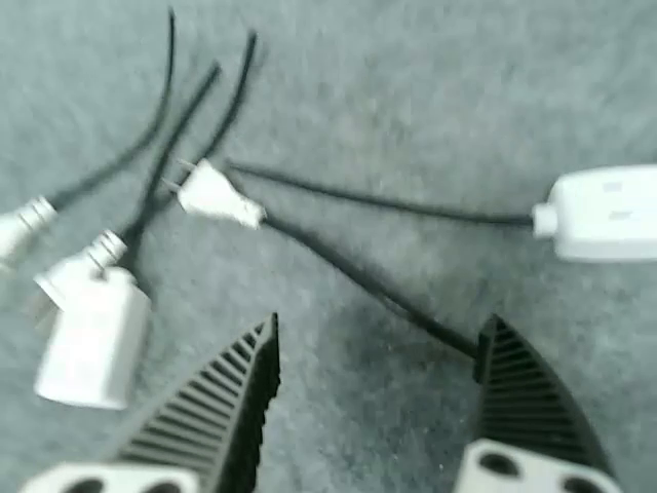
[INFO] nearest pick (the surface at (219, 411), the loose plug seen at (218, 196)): The surface at (219, 411)
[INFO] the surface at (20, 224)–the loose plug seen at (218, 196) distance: 0.09 m
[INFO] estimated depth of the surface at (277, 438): 0.16 m
